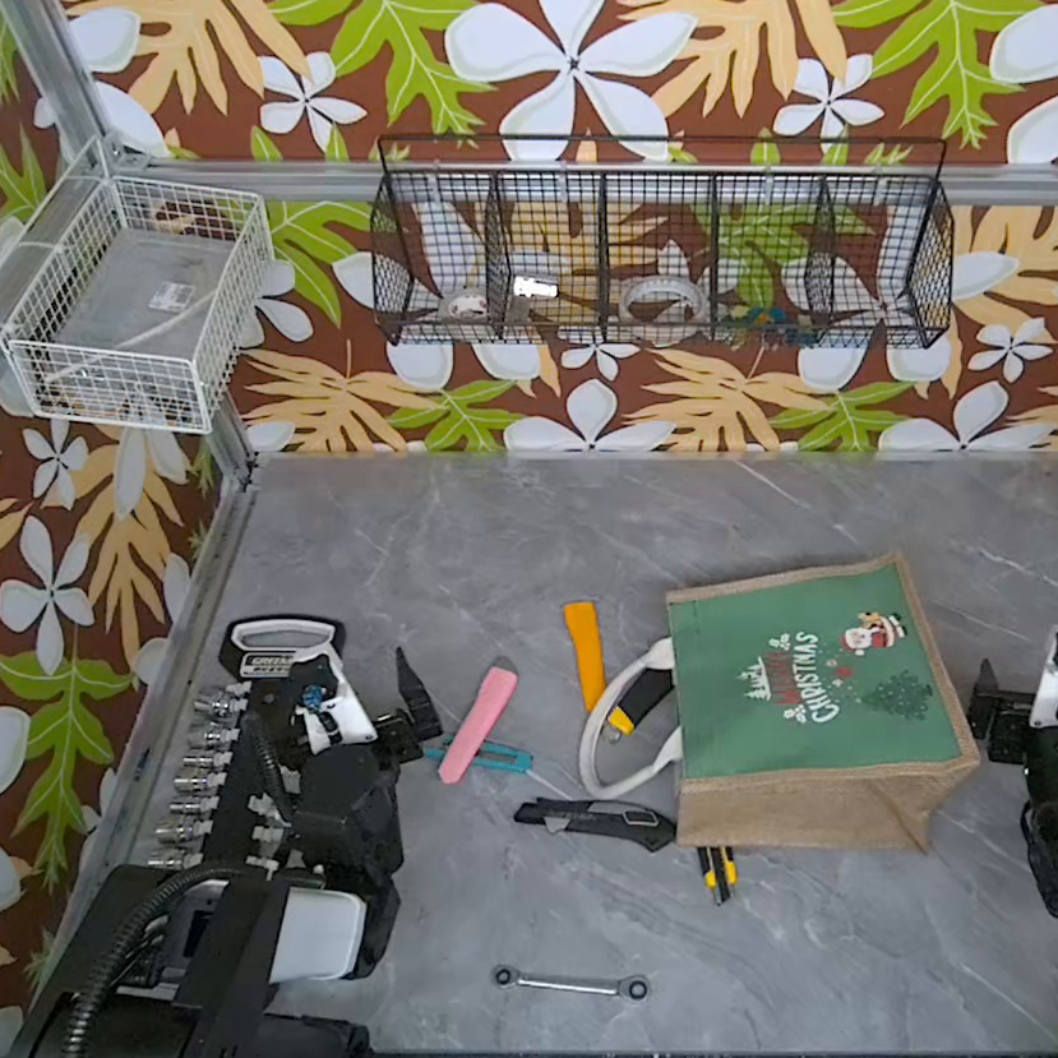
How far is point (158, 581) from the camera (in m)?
1.083
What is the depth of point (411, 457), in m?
1.253
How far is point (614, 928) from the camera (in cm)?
85.5
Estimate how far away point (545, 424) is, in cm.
122.4
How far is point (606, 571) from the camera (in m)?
1.115
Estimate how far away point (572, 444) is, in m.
1.257
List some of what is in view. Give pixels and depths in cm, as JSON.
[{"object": "white wire basket", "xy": [124, 303], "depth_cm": 86.5}, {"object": "small silver wrench", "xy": [637, 989], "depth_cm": 81.9}, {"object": "black wire basket", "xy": [544, 243], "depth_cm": 101.2}]
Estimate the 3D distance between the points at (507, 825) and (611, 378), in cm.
56.0
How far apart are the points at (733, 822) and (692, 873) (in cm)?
6.3
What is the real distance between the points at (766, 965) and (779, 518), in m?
0.530
